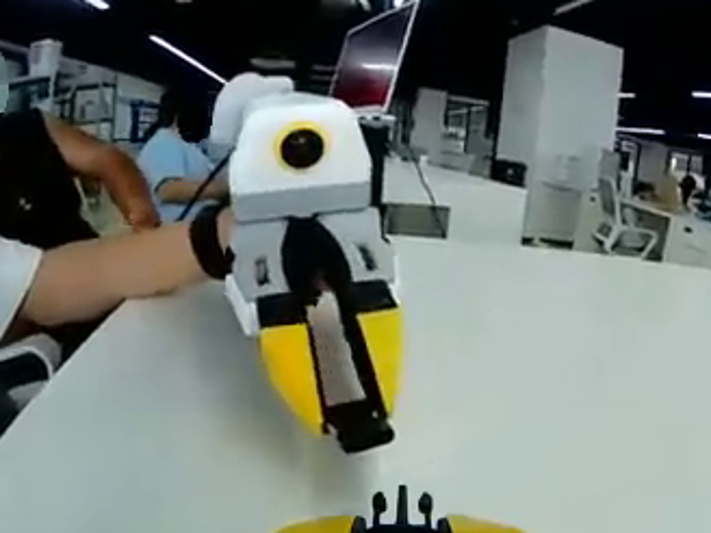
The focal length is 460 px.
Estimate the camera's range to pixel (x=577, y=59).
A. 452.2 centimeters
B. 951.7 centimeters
A
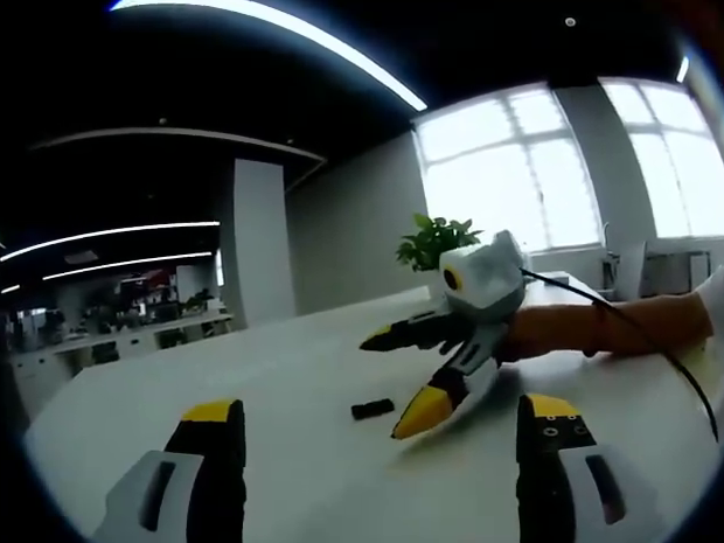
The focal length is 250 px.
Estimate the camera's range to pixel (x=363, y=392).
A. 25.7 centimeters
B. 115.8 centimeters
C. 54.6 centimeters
A
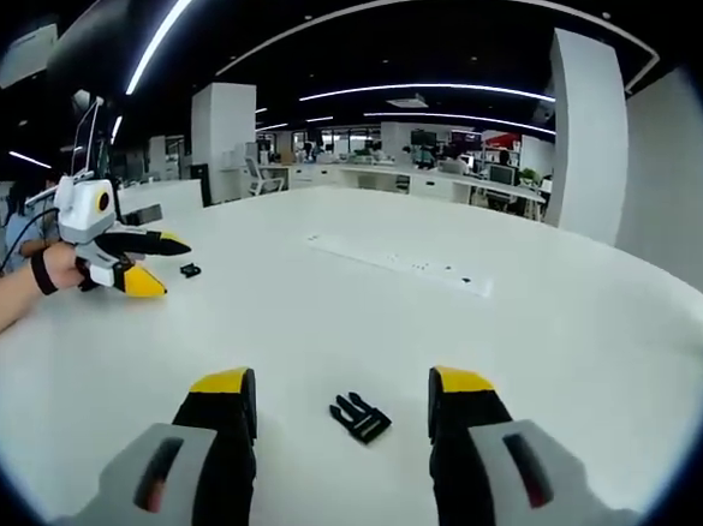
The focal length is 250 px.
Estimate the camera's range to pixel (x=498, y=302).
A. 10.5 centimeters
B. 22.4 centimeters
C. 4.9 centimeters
B
